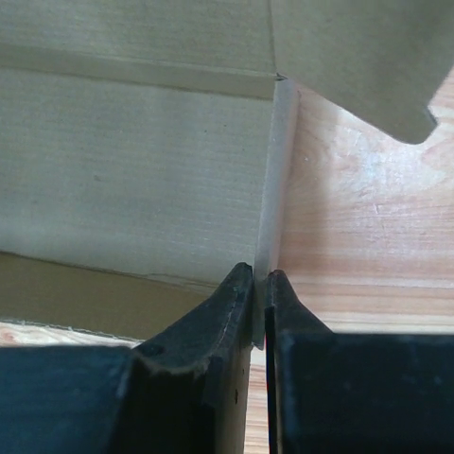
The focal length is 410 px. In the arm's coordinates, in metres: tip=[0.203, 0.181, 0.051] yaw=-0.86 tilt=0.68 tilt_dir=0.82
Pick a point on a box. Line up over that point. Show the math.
Box: pixel (83, 161)
Going straight down, the gripper lands at: (271, 247)
Error right in the picture ≈ -0.085 m
Error up in the picture ≈ 0.040 m
Picture right, in the arm's axes = (cos(yaw), sin(yaw)) = (cos(-0.86), sin(-0.86)) = (0.652, -0.758)
Picture up, in the arm's axes = (-sin(yaw), cos(yaw)) = (0.758, 0.652)
Move = error right · picture right + error up · picture up = -0.085 · (0.652, -0.758) + 0.040 · (0.758, 0.652) = (-0.025, 0.091) m
New position = tip + move = (0.203, 0.181) + (-0.025, 0.091) = (0.178, 0.272) m
Length of the move = √((-0.025)² + 0.091²) = 0.094 m
Lined up already (within 0.02 m)? 0.094 ≥ 0.02, so no
